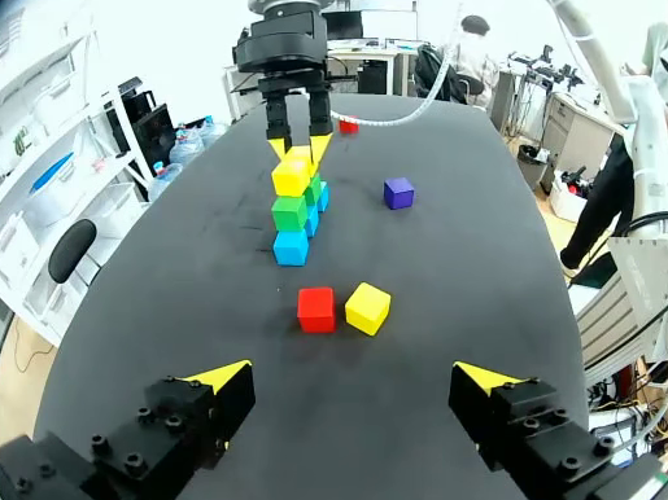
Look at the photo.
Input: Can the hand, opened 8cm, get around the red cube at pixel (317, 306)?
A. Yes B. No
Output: A. Yes
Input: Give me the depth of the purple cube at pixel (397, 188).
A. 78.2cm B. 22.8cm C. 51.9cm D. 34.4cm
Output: D. 34.4cm
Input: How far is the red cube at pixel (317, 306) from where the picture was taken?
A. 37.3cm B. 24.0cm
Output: B. 24.0cm
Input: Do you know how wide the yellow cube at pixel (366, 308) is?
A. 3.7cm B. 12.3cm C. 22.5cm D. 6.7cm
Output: A. 3.7cm
